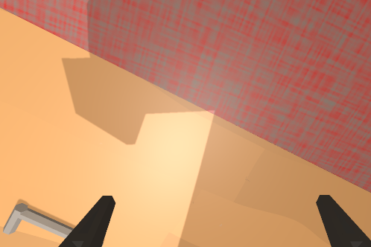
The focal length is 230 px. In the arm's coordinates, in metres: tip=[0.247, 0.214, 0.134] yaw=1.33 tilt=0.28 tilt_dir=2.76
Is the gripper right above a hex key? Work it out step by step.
Hex key: pixel (35, 219)
Where the gripper would land: (212, 163)
Error right in the picture ≈ -0.122 m
Error up in the picture ≈ -0.038 m
Picture right, in the arm's axes = (cos(yaw), sin(yaw)) = (cos(1.33), sin(1.33)) = (0.238, 0.971)
Picture up, in the arm's axes = (-sin(yaw), cos(yaw)) = (-0.971, 0.238)
Move = error right × picture right + error up × picture up = -0.122 × (0.238, 0.971) + (-0.038) × (-0.971, 0.238) = (0.008, -0.128) m
Goal = tip + move = (0.247, 0.214) + (0.008, -0.128) = (0.255, 0.086) m
Length of the move = √(0.008² + (-0.128)²) = 0.128 m
Lined up (within 0.02 m)? 0.128 ≥ 0.02, so no
